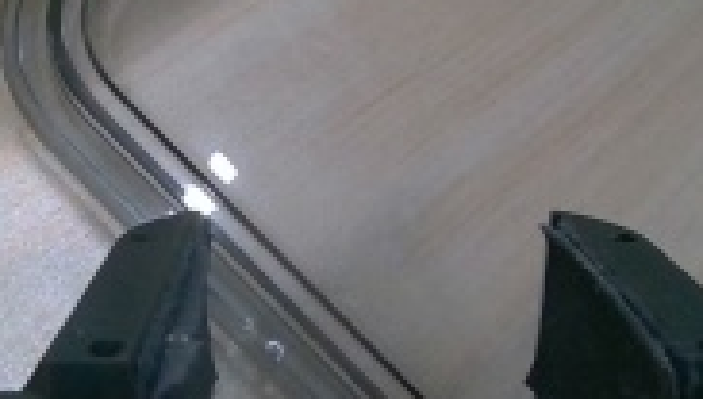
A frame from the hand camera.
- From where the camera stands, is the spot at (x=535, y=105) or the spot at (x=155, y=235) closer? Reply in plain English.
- Going with the spot at (x=155, y=235).
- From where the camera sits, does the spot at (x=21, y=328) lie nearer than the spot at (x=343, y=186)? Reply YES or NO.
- YES
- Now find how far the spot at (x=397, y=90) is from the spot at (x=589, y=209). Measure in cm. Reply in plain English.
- Estimated: 3.8cm.
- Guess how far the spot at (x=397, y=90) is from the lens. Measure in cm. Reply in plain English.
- About 14.0cm from the camera.
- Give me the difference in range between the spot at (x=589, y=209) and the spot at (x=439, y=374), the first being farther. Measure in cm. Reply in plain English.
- Roughly 2.3cm farther from the camera.
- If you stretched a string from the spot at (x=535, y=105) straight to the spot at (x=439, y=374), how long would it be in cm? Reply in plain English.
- They're about 5.4cm apart.
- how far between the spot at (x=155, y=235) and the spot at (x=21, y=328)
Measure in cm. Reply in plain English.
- Approximately 2.9cm.
